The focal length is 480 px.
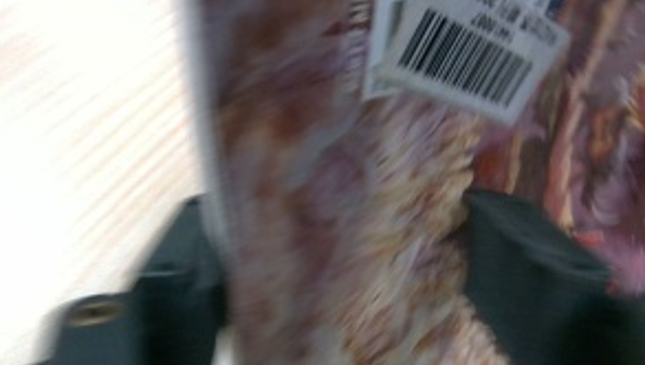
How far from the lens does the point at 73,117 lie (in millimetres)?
216

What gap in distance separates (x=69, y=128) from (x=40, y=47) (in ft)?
0.255

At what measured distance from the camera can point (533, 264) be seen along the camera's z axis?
7.0 cm

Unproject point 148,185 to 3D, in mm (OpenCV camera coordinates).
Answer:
(-68, 1, 185)

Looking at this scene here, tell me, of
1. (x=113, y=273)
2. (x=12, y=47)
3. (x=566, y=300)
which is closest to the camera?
(x=566, y=300)

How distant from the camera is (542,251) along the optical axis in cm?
7.1

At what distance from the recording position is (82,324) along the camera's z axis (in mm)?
63

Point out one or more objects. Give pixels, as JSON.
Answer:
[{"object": "magazine", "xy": [342, 198]}, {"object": "barcode label", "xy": [474, 47]}]

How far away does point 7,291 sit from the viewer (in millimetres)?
158

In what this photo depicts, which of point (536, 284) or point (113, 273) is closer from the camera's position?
point (536, 284)

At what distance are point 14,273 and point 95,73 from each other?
0.371 feet

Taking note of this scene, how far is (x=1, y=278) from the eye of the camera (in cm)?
16.2

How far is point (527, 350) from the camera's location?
7.4cm

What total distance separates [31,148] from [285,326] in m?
0.175

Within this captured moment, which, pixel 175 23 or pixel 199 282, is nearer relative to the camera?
pixel 199 282

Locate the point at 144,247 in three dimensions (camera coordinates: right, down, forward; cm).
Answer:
(-6.3, 2.3, 16.6)

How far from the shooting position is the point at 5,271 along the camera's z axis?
0.537ft
